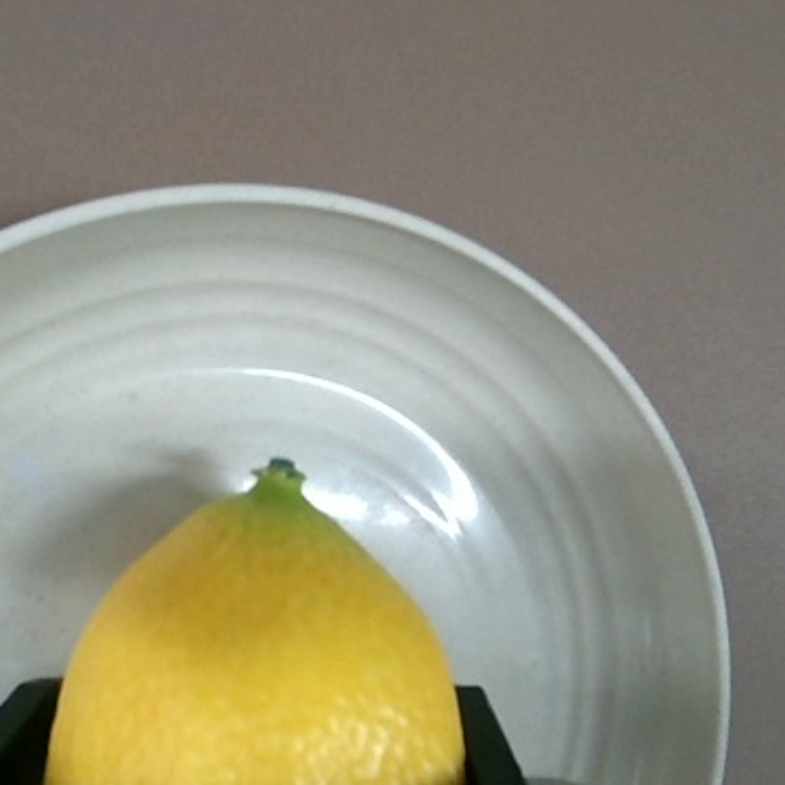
Could you estimate how far the lemon at pixel [255, 773] is from the fingertips of the gripper?
1) 22 centimetres
2) 40 centimetres
3) 6 centimetres
4) 12 centimetres
3)

